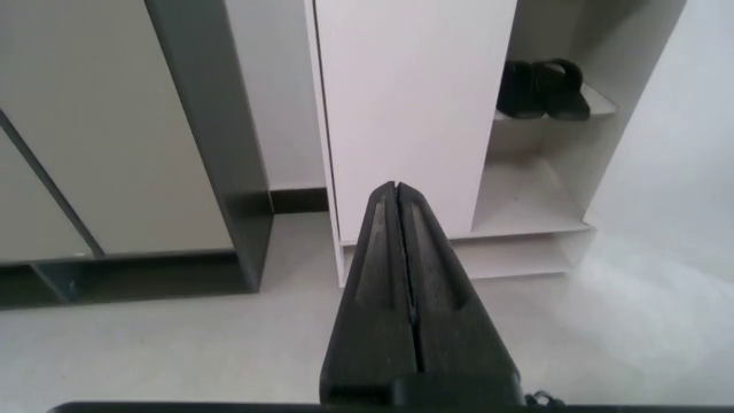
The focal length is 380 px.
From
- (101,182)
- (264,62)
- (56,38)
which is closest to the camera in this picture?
(56,38)

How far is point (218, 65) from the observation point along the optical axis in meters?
0.476

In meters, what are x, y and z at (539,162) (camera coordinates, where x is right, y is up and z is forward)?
(0.297, 0.085, 0.641)

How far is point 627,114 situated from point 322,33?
0.364m

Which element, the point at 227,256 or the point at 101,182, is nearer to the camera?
the point at 101,182

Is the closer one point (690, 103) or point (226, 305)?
point (690, 103)

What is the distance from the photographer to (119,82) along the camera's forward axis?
0.368 metres

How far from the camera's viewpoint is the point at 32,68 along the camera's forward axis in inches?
13.98

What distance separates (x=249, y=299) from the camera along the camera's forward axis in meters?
0.587

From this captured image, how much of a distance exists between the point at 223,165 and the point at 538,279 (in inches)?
19.74

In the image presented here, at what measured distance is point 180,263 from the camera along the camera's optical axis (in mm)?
585

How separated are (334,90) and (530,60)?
1.150 feet

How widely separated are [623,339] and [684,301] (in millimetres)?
132

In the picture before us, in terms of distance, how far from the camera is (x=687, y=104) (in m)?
0.397

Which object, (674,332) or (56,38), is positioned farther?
(674,332)

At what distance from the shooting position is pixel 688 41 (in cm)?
37.3

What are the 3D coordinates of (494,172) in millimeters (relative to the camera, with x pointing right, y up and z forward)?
(215, 66, 626)

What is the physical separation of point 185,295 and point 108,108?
308 mm

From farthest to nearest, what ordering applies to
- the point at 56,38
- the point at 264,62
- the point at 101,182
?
the point at 264,62 → the point at 101,182 → the point at 56,38

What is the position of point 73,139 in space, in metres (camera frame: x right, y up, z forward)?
(-0.314, 0.079, 0.403)

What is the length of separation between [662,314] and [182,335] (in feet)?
2.307

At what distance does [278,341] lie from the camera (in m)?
0.535

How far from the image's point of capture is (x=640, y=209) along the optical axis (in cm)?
47.3
